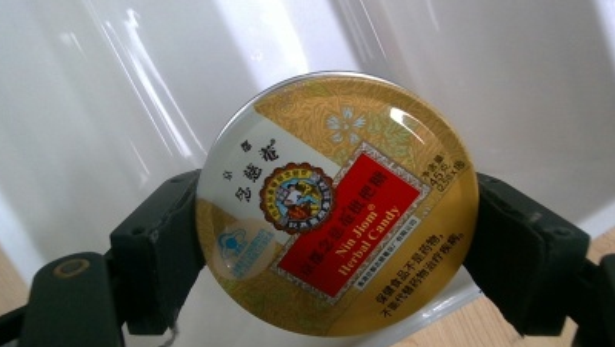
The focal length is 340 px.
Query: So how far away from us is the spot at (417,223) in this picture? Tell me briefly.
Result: The spot at (417,223) sits 72 millimetres from the camera.
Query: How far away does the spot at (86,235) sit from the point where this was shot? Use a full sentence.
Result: From the look of it, the spot at (86,235) is 205 millimetres from the camera.
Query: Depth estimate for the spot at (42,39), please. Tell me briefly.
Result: The depth at the spot at (42,39) is 189 millimetres.
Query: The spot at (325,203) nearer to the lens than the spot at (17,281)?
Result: yes
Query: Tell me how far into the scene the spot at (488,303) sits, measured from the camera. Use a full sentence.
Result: The photo places the spot at (488,303) at a depth of 250 millimetres.
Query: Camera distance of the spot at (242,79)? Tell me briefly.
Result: The spot at (242,79) is at a depth of 207 millimetres.
